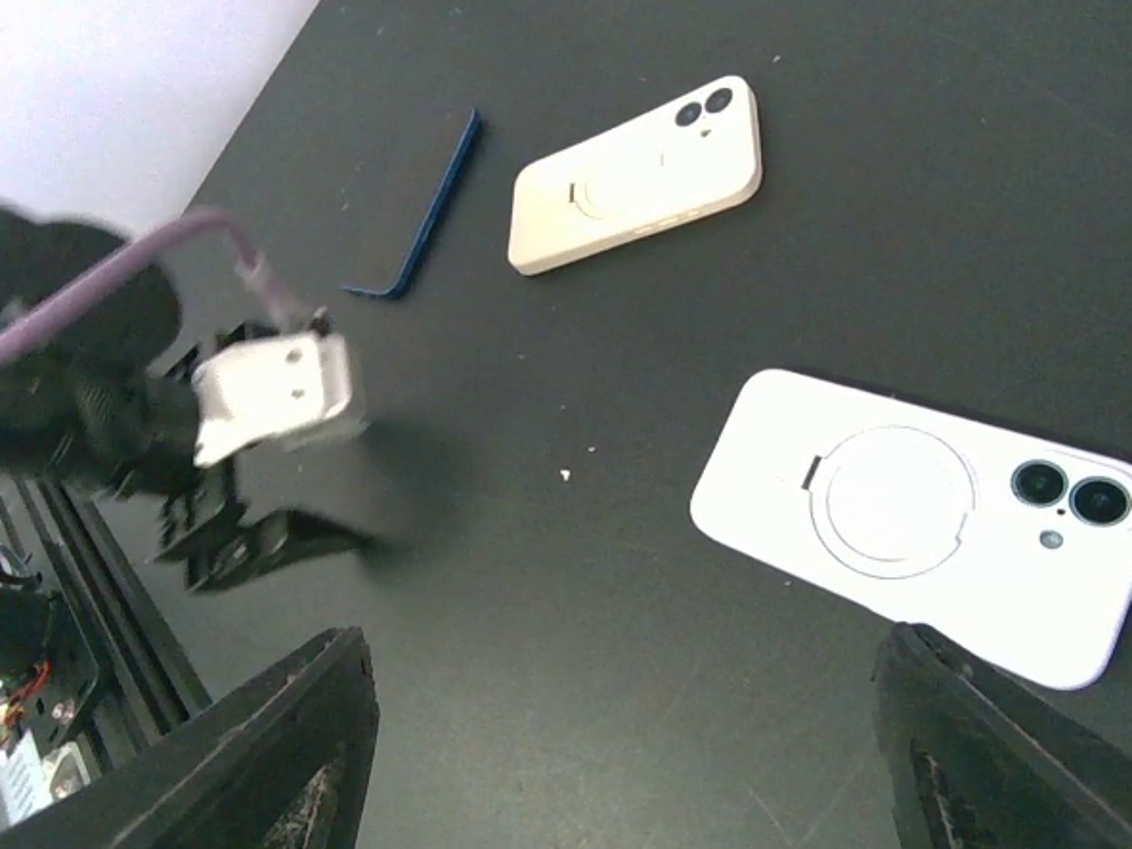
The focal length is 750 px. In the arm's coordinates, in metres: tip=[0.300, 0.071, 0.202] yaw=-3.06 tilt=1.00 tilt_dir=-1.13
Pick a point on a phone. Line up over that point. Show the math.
Phone: at (1004, 538)
Where the gripper would land: (907, 731)
Error right in the picture: about 0.042 m
Error up in the picture: about 0.058 m
Picture right, in the arm's axes = (cos(yaw), sin(yaw)) = (cos(-3.06), sin(-3.06)) = (-0.997, -0.082)
Picture up, in the arm's axes = (-sin(yaw), cos(yaw)) = (0.082, -0.997)
Move = error right * picture right + error up * picture up = 0.042 * (-0.997, -0.082) + 0.058 * (0.082, -0.997) = (-0.037, -0.061) m
New position = tip + move = (0.300, 0.071) + (-0.037, -0.061) = (0.263, 0.010) m
Length of the move = sqrt((-0.037)^2 + (-0.061)^2) = 0.071 m
Already lined up (within 0.02 m)? 0.071 >= 0.02, so no
